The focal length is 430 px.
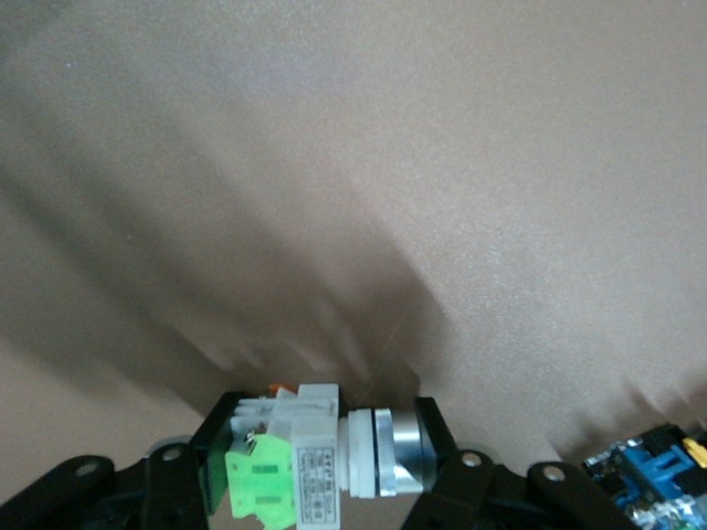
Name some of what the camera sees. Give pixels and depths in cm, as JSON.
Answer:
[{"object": "green button", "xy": [320, 455], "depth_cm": 12.3}]

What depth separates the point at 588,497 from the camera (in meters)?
0.097

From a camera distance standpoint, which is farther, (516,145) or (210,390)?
(210,390)

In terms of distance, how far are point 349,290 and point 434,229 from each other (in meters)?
0.034

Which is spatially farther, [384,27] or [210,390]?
[210,390]

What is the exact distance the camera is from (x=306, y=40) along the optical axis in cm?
11.8

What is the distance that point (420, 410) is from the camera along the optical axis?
0.481 feet

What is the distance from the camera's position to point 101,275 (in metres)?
0.135

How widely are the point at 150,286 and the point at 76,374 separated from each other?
0.043 metres

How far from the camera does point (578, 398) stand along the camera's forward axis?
0.520 ft

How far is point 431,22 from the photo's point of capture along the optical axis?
0.388 ft

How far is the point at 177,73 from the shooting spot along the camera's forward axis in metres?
0.119

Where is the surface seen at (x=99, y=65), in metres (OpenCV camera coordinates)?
(-0.071, -0.056, 0.117)

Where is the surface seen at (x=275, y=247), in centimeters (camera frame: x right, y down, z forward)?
(-2.6, -0.7, 13.5)

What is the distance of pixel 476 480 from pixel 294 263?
0.263 feet

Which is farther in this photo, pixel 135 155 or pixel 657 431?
pixel 657 431

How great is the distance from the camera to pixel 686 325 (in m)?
0.151

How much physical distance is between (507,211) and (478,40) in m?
0.051
